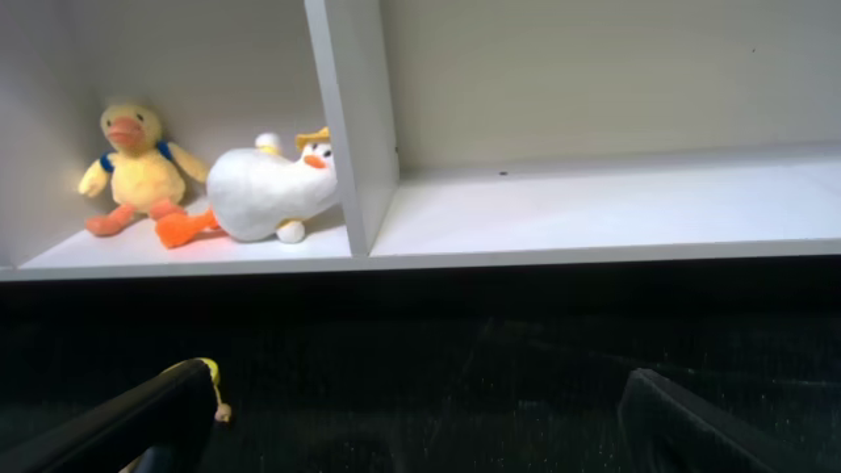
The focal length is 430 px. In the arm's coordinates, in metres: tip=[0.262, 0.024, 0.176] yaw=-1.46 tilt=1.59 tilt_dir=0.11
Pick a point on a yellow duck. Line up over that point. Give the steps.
Yellow duck: pixel (133, 172)
Where the gripper would land: below the image
Offset right in the image ~ -0.286 m
Offset up in the image ~ 0.318 m
Image right, in the arm's axes = (cos(yaw), sin(yaw)) = (cos(-1.46), sin(-1.46)) = (0.111, -0.994)
Image up, in the arm's axes = (-sin(yaw), cos(yaw)) = (0.994, 0.111)
Move = offset right * image right + offset up * image up = -0.286 * (0.111, -0.994) + 0.318 * (0.994, 0.111) = (0.284, 0.320) m
Target = tip + move = (0.262, 0.024) + (0.284, 0.320) = (0.546, 0.344) m
Length of the move = sqrt(0.284**2 + 0.320**2) = 0.428 m
Lined up already (within 0.02 m)? 0.428 >= 0.02, so no
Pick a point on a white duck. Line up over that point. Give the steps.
White duck: pixel (270, 191)
Where the gripper would land: below the image
Offset right in the image ~ -0.126 m
Offset up in the image ~ 0.242 m
Image right, in the arm's axes = (cos(yaw), sin(yaw)) = (cos(-1.46), sin(-1.46)) = (0.111, -0.994)
Image up, in the arm's axes = (-sin(yaw), cos(yaw)) = (0.994, 0.111)
Move = offset right * image right + offset up * image up = -0.126 * (0.111, -0.994) + 0.242 * (0.994, 0.111) = (0.227, 0.152) m
Target = tip + move = (0.262, 0.024) + (0.227, 0.152) = (0.489, 0.176) m
Length of the move = sqrt(0.227**2 + 0.152**2) = 0.273 m
Lined up already (within 0.02 m)? 0.273 >= 0.02, so no
